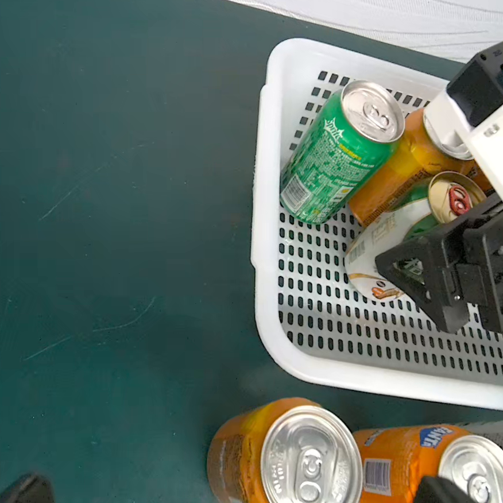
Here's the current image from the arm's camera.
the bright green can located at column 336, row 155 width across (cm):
6.2
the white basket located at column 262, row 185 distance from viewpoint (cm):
25.6
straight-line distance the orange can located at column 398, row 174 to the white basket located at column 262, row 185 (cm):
13.4
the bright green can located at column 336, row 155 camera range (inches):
11.5
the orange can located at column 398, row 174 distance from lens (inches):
12.5
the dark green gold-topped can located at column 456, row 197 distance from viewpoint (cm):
27.8
